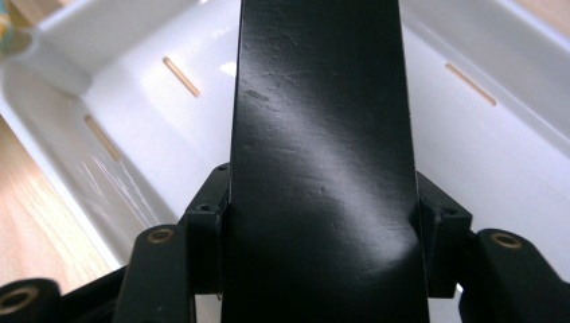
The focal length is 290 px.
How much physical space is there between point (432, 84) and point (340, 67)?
105mm

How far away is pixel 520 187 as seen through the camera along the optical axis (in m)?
0.147

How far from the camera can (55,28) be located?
0.459 ft

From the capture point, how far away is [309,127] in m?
0.080

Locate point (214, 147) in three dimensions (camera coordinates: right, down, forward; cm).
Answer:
(-3.8, -0.8, 15.9)

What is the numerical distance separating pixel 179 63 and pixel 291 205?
0.136 m

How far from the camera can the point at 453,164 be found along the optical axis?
0.152m

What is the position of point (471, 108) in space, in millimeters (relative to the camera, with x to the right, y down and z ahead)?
(102, -29, 159)

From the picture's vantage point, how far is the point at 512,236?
66mm

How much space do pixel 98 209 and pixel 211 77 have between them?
91 mm

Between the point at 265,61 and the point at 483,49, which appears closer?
the point at 265,61

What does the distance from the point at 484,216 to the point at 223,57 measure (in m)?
0.165

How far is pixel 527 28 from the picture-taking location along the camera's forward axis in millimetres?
133

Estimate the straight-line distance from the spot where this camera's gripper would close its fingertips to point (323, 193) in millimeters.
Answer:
36

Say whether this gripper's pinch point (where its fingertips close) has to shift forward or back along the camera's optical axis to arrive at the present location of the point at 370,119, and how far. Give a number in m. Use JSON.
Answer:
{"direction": "back", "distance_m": 0.031}

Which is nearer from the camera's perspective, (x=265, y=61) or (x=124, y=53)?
(x=265, y=61)

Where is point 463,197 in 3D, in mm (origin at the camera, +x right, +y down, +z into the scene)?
(91, 18, 148)

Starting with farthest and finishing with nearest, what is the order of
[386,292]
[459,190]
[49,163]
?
[459,190]
[49,163]
[386,292]

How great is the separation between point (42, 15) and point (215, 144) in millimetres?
149

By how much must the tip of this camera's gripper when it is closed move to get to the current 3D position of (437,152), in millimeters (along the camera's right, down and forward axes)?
(72, -11, 42)

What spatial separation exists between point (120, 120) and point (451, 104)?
18.6 centimetres

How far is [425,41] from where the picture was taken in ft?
0.560

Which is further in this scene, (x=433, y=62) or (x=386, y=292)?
(x=433, y=62)

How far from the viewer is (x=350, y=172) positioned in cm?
7.7

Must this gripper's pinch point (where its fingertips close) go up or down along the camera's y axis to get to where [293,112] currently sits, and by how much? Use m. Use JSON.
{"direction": "up", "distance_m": 0.020}

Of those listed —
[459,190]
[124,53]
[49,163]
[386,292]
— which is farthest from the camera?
[124,53]

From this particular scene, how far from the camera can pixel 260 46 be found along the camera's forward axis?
0.086 metres
